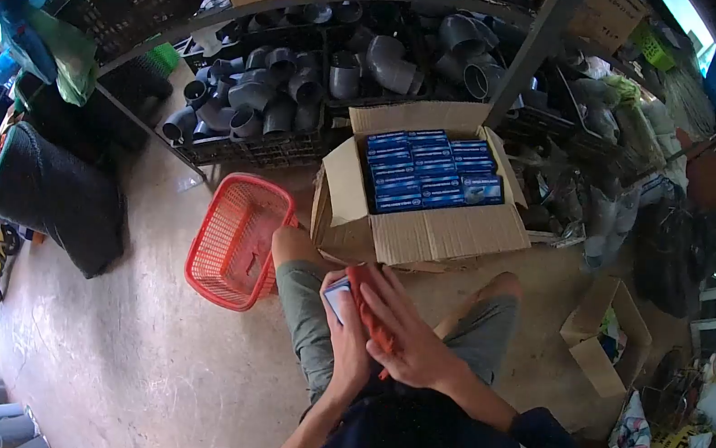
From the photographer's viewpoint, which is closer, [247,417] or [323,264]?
[323,264]

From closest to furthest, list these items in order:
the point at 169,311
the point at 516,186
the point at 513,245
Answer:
the point at 513,245, the point at 516,186, the point at 169,311

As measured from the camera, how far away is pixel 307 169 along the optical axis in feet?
3.50

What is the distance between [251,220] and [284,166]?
0.28 metres

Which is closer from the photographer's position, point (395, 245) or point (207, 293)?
point (395, 245)

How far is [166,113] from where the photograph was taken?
52.37 inches

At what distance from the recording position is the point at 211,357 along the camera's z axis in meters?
0.95

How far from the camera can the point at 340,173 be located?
26.19 inches

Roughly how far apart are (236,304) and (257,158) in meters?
0.54

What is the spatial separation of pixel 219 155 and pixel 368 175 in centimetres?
75.3

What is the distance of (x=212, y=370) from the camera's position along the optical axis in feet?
3.07

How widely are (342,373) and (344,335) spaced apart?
0.168ft

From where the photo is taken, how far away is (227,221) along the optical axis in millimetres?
1024

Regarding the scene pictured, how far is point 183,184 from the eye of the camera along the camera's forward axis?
1.20m

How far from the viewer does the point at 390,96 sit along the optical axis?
2.847ft

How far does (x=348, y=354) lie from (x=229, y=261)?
91.9 cm

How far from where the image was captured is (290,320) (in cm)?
52.4

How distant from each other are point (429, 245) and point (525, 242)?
0.699 feet

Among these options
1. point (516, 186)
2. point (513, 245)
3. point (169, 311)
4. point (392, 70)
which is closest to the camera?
point (513, 245)

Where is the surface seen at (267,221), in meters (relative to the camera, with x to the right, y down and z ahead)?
(-0.390, -0.012, 1.158)

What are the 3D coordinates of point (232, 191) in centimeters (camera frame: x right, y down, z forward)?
(-48.0, -13.1, 99.7)

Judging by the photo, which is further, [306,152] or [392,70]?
[306,152]

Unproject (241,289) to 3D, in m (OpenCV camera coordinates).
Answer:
(-0.477, 0.260, 1.044)
